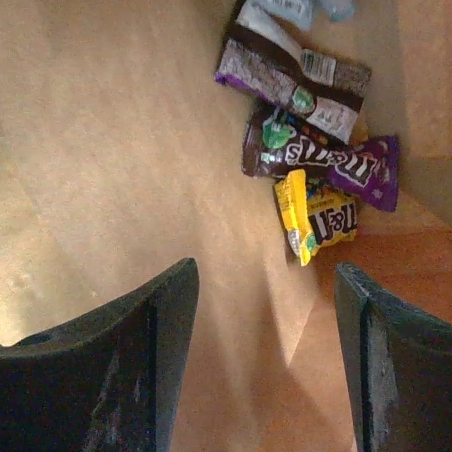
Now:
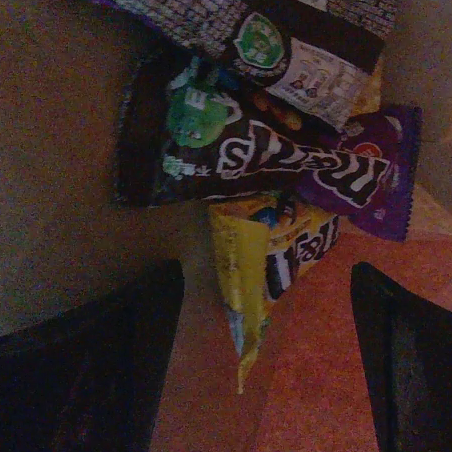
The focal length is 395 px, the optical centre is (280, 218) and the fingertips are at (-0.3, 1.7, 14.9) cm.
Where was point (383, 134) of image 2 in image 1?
[374, 148]
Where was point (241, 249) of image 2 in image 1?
[293, 191]
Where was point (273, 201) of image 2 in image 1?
[312, 186]
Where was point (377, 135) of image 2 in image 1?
[371, 149]
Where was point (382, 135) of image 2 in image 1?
[374, 149]
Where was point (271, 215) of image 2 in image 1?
[309, 191]
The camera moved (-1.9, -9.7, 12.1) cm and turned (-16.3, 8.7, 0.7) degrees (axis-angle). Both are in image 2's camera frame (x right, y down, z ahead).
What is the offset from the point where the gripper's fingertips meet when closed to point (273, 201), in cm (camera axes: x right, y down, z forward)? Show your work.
Match in image 1: (312, 186)
Lens distortion: small
Without the rotation = (312, 186) rotated by (16.3, -8.7, -0.7) degrees = (250, 67)
Shift in y = 67 − 201 = -134 px
Pixels from centre = 67 − 218 = -151 px
Depth = (focal length × move down − pixels from centre × move ahead) / shift = (395 × (-9.7) − (-151) × 12.1) / (-134) = (-3831.5 − (-1827.1)) / (-134) = -2004.4 / (-134) = 15.0 cm
Right of the camera = (x − centre x) × depth / focal length = (273 − 280) × 15.0 / 395 = -0.3 cm
Down from the camera = (y − centre y) × depth / focal length = (201 − 218) × 15.0 / 395 = -0.6 cm
From the fingertips = (right, down, depth) − fingertips = (-0.3, -0.6, 15.0) − (-0.3, 1.7, 14.9) = (0.0, -2.3, 0.1) cm
Is that point where the fingertips would close? no
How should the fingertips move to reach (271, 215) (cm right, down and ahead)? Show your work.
Match in image 1: (309, 191)
Lens distortion: small
Without the rotation = (309, 191) rotated by (16.3, -8.7, -0.7) degrees = (247, 72)
Shift in y = 72 − 215 = -143 px
Pixels from centre = 72 − 218 = -146 px
Depth = (focal length × move down − pixels from centre × move ahead) / shift = (395 × (-9.7) − (-146) × 12.1) / (-143) = (-3831.5 − (-1766.6)) / (-143) = -2064.9 / (-143) = 14.4 cm
Right of the camera = (x − centre x) × depth / focal length = (271 − 280) × 14.4 / 395 = -0.3 cm
Down from the camera = (y − centre y) × depth / focal length = (215 − 218) × 14.4 / 395 = -0.1 cm
From the fingertips = (right, down, depth) − fingertips = (-0.3, -0.1, 14.4) − (-0.3, 1.7, 14.9) = (0.0, -1.8, -0.5) cm
Is that point where the fingertips would close? maybe
